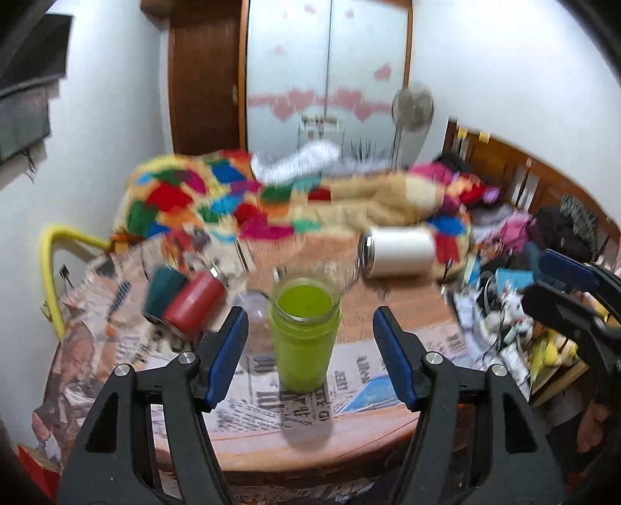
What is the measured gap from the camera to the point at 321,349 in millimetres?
189

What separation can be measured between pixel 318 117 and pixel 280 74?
537mm

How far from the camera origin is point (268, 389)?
274 millimetres

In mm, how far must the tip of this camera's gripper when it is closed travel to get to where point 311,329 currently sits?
45

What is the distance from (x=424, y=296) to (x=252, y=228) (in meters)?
0.483

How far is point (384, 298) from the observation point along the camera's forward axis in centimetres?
40.2

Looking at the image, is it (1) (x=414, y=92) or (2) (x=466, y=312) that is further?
(1) (x=414, y=92)

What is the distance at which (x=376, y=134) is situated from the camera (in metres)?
2.058

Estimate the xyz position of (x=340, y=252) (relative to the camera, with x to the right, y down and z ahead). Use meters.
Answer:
(0.078, 0.006, 0.620)

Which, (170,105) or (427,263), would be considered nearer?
(427,263)

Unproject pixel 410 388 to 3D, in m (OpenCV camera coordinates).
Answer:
(0.040, 0.055, 0.077)

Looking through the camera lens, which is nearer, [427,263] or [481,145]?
[427,263]

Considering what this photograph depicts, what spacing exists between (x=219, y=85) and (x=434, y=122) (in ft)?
7.139

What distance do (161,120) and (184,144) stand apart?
0.441 meters

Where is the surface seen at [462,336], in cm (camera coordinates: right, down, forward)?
(26.2, 14.9, 33.2)

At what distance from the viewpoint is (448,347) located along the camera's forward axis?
31.9 centimetres

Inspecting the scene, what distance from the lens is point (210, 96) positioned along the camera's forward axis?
205.2 centimetres

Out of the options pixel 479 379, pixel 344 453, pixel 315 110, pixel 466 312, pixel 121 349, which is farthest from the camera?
pixel 315 110

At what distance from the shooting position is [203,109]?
2.127m

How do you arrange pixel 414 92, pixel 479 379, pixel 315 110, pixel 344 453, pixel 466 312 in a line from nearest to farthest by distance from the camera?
pixel 479 379 < pixel 344 453 < pixel 466 312 < pixel 414 92 < pixel 315 110

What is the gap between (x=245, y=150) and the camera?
196.0 cm

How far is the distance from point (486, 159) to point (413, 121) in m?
0.700

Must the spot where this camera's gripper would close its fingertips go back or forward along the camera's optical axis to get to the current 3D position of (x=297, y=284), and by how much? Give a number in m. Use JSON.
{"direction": "forward", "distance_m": 0.065}

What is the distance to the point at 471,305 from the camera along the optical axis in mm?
594

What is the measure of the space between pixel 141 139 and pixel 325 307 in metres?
2.439

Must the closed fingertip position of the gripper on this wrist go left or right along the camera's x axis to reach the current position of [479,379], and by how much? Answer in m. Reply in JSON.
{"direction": "right", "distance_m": 0.070}

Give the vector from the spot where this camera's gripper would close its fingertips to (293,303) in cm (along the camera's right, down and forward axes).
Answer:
(-1.3, 0.6, 5.1)
